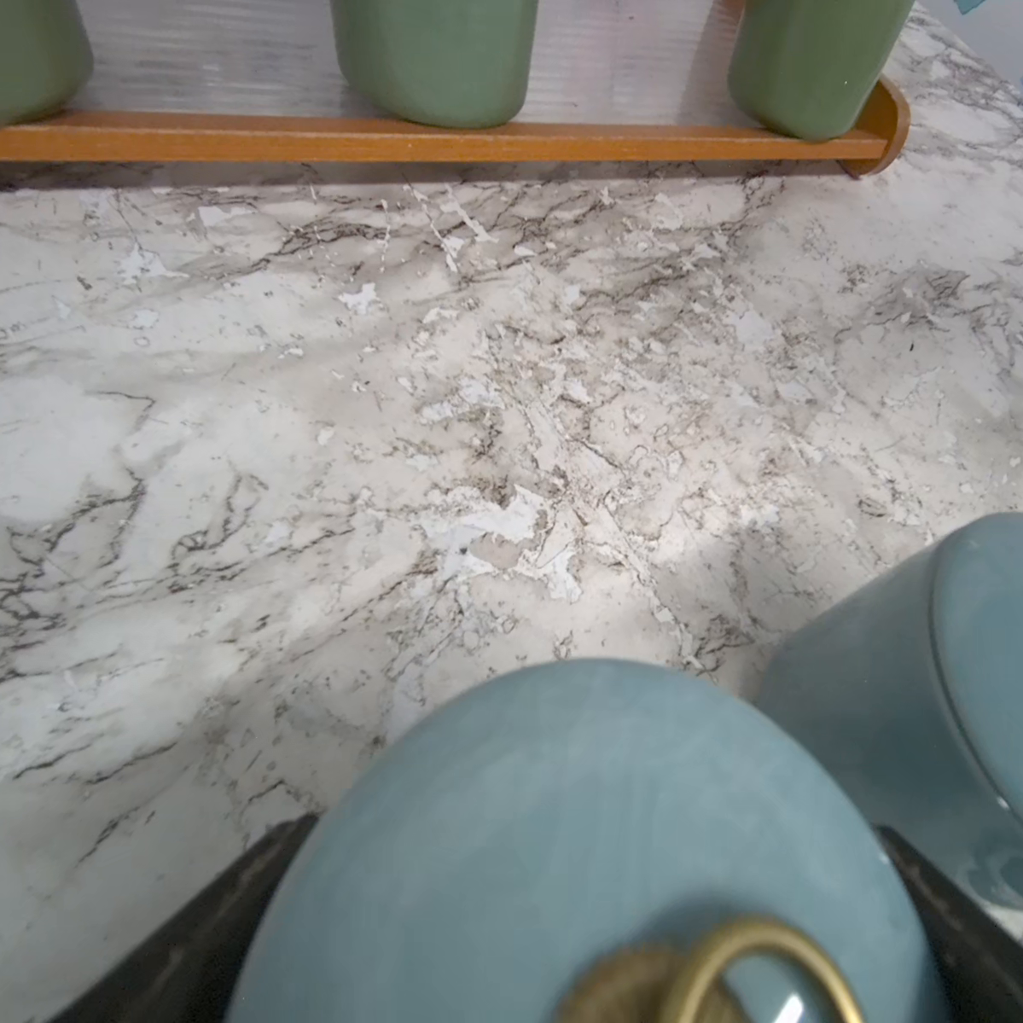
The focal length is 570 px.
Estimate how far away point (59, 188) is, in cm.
19.5
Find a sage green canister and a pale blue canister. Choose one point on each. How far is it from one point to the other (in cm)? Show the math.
Sage green canister: at (810, 51), depth ≈ 26.2 cm
Pale blue canister: at (1014, 698), depth ≈ 10.3 cm
Offset in the image plane ≈ 23.2 cm
Depth offset = 26.2 − 10.3 = 15.9 cm
Distance = √(offset in the image plane² + depth offset²) = √(23.2² + 15.9²) = 28.1 cm
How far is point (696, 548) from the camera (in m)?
0.20
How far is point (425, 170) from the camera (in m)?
0.25
